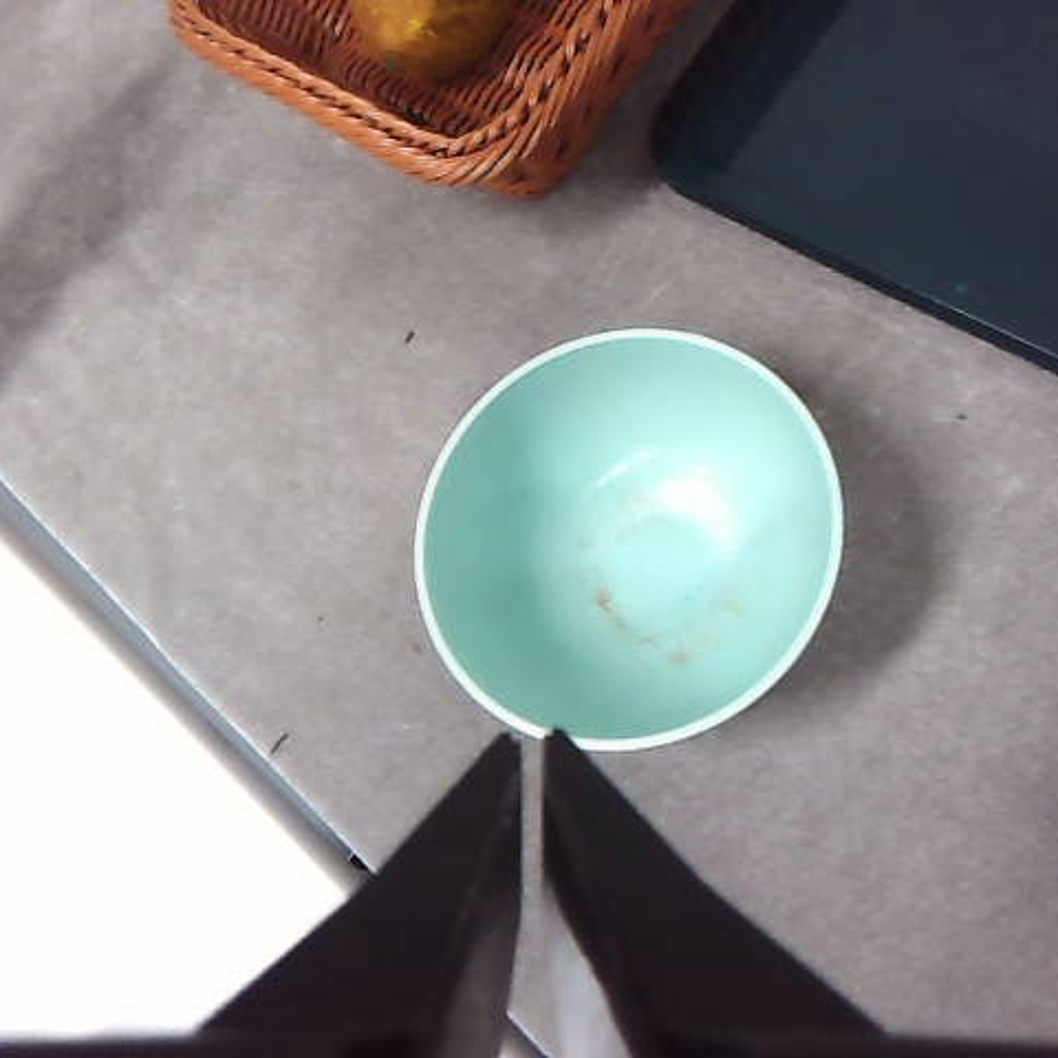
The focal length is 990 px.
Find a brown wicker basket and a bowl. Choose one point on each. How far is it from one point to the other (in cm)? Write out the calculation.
Brown wicker basket: pixel (505, 126), depth: about 31.5 cm
Bowl: pixel (629, 523), depth: about 32.9 cm
Offset in the image plane: about 13.2 cm
Depth offset = 32.9 - 31.5 = 1.4 cm
Total distance = sqrt(offset in the image plane^2 + depth offset^2) = sqrt(13.2^2 + 1.4^2) = 13.3 cm
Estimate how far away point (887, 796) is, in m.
0.28
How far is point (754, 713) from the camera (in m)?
0.30
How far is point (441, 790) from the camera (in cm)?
32.6
